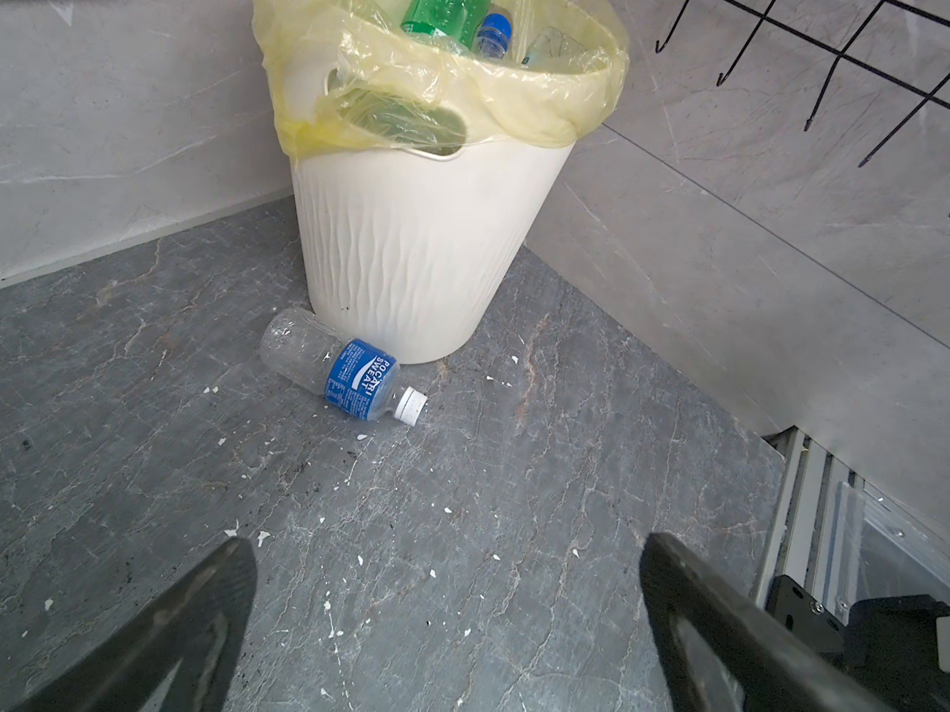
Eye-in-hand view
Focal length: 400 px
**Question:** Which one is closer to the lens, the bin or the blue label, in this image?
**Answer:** the bin

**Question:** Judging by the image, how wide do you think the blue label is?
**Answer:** 1.8 inches or so.

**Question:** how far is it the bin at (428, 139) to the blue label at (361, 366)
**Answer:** approx 7.8 inches

